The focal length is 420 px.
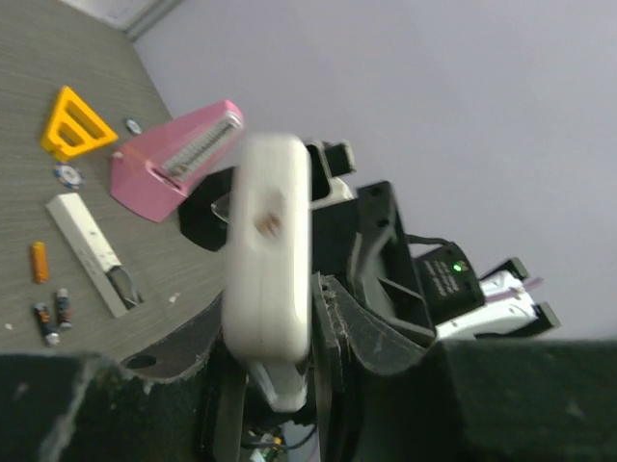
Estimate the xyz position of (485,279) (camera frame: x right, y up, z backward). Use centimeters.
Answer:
(21.1, -5.8, -50.3)

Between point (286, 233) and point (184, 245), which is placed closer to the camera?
point (286, 233)

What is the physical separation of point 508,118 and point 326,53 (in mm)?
361

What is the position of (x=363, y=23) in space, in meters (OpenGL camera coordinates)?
(0.105, 0.397, -0.796)

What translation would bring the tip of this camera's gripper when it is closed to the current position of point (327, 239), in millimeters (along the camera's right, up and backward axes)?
(20, 14, -115)

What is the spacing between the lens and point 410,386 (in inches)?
1.74

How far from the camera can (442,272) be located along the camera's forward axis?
314 mm

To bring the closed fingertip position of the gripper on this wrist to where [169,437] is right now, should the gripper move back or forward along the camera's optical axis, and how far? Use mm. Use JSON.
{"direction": "back", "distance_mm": 96}

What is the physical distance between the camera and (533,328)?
489 mm

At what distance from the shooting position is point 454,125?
0.78 m

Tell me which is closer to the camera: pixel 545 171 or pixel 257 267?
pixel 257 267

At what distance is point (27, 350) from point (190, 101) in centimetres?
66.1

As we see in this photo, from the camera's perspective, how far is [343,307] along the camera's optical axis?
0.357 feet

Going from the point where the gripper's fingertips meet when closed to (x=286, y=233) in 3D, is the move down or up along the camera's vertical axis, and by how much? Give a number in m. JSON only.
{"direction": "up", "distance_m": 0.018}

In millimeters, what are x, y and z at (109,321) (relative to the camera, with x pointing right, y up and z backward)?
(-223, -102, -456)

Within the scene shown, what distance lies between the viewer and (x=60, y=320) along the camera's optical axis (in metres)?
0.40

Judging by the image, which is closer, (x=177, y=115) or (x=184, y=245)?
(x=184, y=245)

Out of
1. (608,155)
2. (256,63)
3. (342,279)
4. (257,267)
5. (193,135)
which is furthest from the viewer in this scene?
(256,63)

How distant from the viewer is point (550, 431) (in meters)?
0.03

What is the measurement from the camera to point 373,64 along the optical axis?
0.80 meters

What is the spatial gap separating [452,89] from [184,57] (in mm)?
557

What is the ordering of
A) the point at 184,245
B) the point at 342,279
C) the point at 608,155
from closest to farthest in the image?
the point at 342,279 < the point at 184,245 < the point at 608,155

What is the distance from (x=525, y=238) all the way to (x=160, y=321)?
638mm

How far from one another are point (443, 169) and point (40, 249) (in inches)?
25.93

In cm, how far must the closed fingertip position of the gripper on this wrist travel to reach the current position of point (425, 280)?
19.2

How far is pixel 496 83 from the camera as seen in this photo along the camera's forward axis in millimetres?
752

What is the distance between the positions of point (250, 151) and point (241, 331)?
4.5 cm
